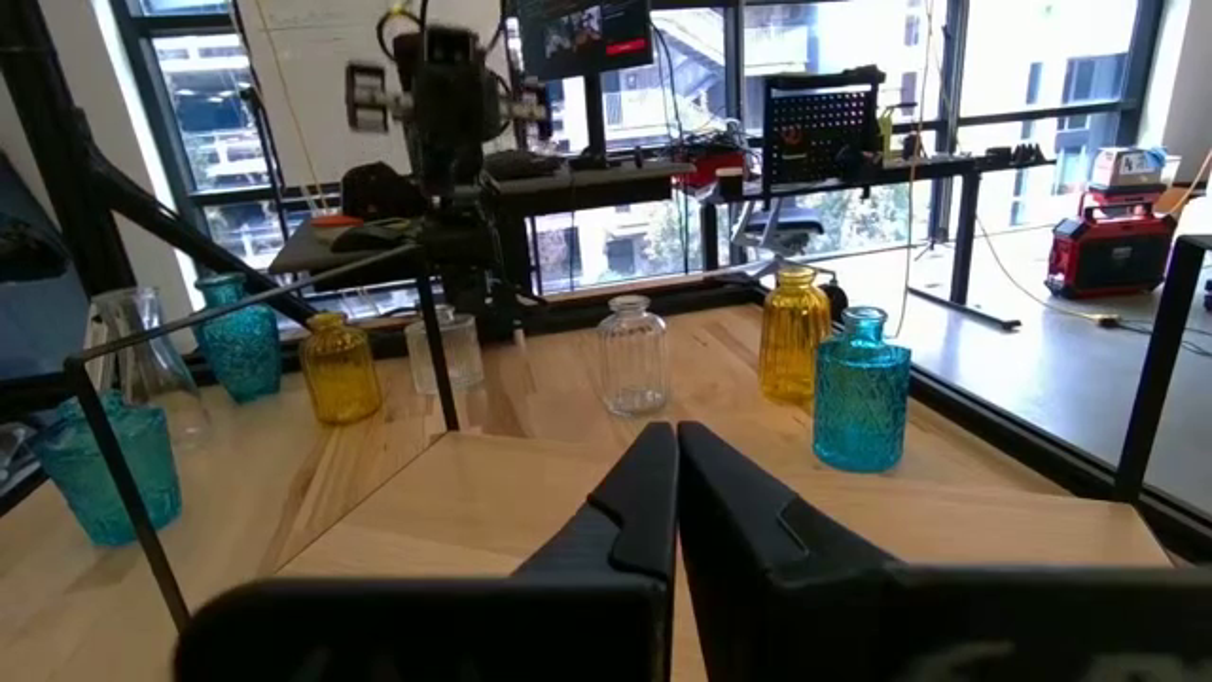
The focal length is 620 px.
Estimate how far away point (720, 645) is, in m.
0.077
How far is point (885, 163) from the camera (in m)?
2.575
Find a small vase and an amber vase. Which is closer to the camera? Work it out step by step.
Small vase: pixel (237, 338), depth ≈ 61.6 cm
Amber vase: pixel (798, 324), depth ≈ 53.2 cm
Depths: 53.2 < 61.6
Answer: amber vase
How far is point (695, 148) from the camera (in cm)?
277.9
